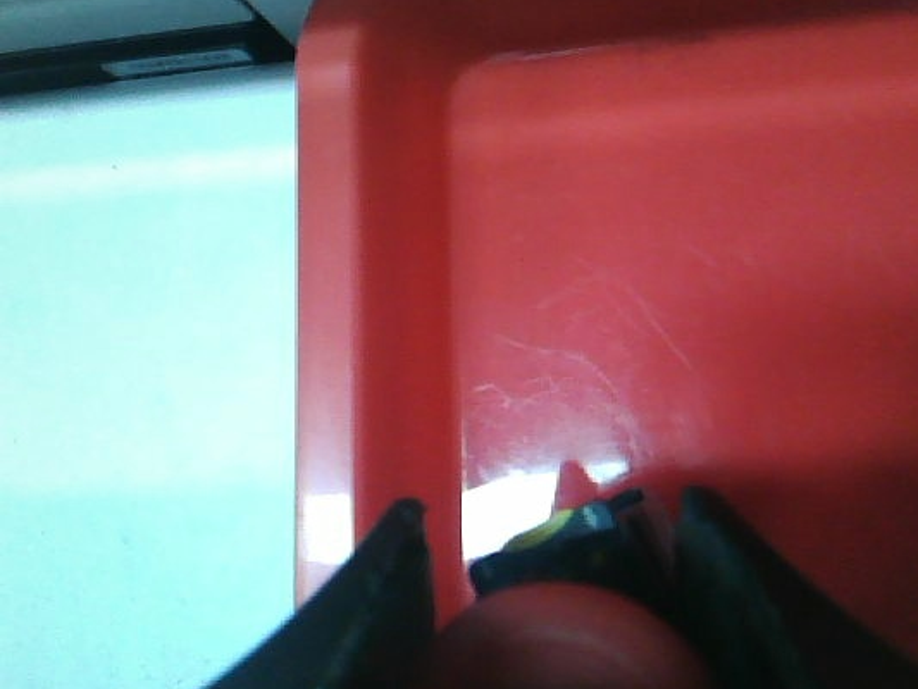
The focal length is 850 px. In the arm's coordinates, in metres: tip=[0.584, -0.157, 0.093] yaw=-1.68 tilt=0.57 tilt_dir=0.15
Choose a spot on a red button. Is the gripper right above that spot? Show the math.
Red button: at (579, 676)
Spot straight below the gripper: (567, 562)
Gap right in the image ≈ 0.005 m
Gap up in the image ≈ -0.010 m
Image right, in the arm's axes = (cos(yaw), sin(yaw)) = (cos(-1.68), sin(-1.68)) = (-0.109, -0.994)
Image up, in the arm's axes = (-sin(yaw), cos(yaw)) = (0.994, -0.109)
Move = gap right × image right + gap up × image up = 0.005 × (-0.109, -0.994) + (-0.010) × (0.994, -0.109) = (-0.010, -0.004) m
Goal = tip + move = (0.584, -0.157) + (-0.010, -0.004) = (0.574, -0.161) m
Length of the move = √((-0.010)² + (-0.004)²) = 0.011 m
Lined up (within 0.02 m)? 0.011 < 0.02, so yes
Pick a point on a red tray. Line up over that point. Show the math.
Red tray: at (775, 283)
Spot straight below the gripper: (567, 562)
Gap right in the image ≈ 0.037 m
Gap up in the image ≈ 0.052 m
Image right, in the arm's axes = (cos(yaw), sin(yaw)) = (cos(-1.68), sin(-1.68)) = (-0.109, -0.994)
Image up, in the arm's axes = (-sin(yaw), cos(yaw)) = (0.994, -0.109)
Move = gap right × image right + gap up × image up = 0.037 × (-0.109, -0.994) + 0.052 × (0.994, -0.109) = (0.048, -0.042) m
Goal = tip + move = (0.584, -0.157) + (0.048, -0.042) = (0.632, -0.199) m
Length of the move = √(0.048² + (-0.042)²) = 0.064 m
Lined up before the move (within 0.02 m)? 0.064 ≥ 0.02, so no
